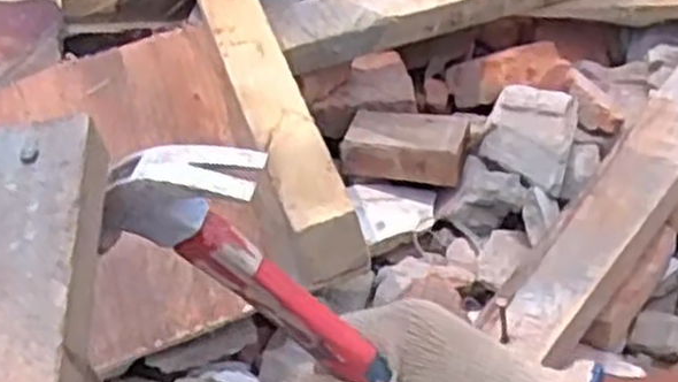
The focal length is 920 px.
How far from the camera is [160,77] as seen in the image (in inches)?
27.81

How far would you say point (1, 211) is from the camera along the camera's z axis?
0.307 m

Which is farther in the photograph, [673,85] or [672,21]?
[672,21]

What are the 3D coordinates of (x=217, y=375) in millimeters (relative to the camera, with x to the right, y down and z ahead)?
(-81, 123, 608)

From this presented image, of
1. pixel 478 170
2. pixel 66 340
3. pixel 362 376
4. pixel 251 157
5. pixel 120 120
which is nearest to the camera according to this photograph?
pixel 66 340

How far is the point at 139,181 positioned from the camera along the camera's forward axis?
352 millimetres

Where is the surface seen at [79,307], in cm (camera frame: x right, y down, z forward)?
(-8.2, 3.7, 29.0)

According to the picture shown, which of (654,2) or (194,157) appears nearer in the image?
(194,157)

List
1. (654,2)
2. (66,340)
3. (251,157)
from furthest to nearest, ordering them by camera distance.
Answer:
1. (654,2)
2. (251,157)
3. (66,340)

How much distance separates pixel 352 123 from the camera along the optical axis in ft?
2.508

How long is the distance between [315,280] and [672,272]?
319mm

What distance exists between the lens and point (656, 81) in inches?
33.61

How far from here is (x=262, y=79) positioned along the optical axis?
24.49 inches

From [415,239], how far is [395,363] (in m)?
0.332

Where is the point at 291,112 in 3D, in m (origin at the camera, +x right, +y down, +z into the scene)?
(-0.031, -0.051, 0.602)

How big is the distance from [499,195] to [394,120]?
10.5 centimetres

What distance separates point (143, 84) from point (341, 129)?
0.178m

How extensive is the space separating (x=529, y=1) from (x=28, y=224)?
601mm

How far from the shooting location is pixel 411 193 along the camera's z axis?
767 mm

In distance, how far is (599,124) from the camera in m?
0.804

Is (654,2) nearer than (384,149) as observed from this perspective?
No

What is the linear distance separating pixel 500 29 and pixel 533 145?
170 millimetres

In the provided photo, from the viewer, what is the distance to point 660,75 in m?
0.852
